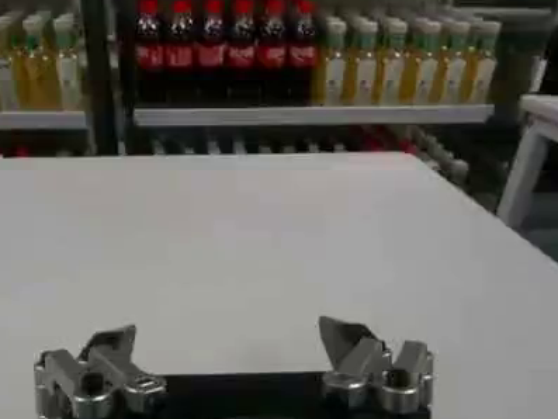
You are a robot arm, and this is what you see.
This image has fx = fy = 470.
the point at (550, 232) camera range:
2.121 m
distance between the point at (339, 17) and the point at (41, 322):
1.083 m
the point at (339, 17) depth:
1.192 m
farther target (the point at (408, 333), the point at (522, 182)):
the point at (522, 182)
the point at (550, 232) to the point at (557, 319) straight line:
1.978 m
